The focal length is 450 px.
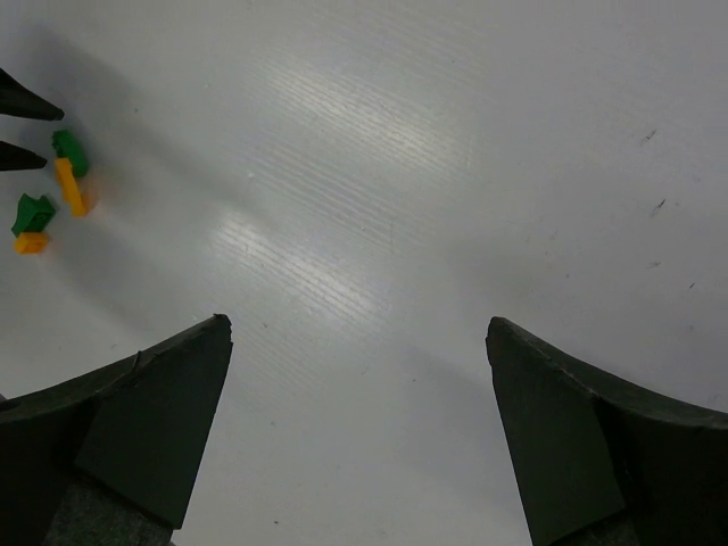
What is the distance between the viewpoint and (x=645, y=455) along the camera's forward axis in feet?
0.203

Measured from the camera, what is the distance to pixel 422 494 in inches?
10.85

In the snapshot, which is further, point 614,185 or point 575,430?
point 614,185

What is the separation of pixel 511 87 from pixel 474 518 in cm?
25.1

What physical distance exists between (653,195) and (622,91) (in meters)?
0.055

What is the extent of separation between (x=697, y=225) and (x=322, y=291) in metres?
0.209

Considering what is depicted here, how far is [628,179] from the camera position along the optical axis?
22.9 centimetres

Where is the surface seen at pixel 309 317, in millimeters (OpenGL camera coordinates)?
(-41, -31, -291)

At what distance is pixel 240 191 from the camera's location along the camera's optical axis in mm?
300

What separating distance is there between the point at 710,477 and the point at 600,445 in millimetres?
23

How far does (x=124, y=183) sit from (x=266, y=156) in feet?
0.401

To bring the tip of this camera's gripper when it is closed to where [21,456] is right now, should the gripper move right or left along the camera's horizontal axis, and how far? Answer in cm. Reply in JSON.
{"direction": "left", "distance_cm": 4.5}

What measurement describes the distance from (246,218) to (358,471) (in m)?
0.182

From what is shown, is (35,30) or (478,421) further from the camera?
(35,30)

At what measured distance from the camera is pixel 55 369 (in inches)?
14.45

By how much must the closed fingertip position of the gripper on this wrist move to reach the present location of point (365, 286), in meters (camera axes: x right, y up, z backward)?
(0.000, 0.009, -0.128)

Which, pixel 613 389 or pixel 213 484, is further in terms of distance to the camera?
pixel 213 484

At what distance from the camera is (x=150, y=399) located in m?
0.098

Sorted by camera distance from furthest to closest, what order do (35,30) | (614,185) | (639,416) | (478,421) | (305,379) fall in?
(35,30) > (305,379) > (478,421) > (614,185) > (639,416)

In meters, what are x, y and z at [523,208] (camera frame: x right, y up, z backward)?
(0.083, 0.034, -0.246)

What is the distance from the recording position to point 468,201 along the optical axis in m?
0.255

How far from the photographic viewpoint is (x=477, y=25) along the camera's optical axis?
0.810 ft

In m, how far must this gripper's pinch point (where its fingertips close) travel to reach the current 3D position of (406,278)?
0.123

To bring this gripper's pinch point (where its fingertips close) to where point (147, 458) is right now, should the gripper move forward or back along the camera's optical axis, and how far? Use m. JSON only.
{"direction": "back", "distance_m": 0.053}

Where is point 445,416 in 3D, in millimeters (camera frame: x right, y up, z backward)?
(43, -88, -268)

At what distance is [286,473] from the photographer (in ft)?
1.001

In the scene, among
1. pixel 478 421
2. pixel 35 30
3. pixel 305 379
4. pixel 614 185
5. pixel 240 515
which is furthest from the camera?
pixel 35 30
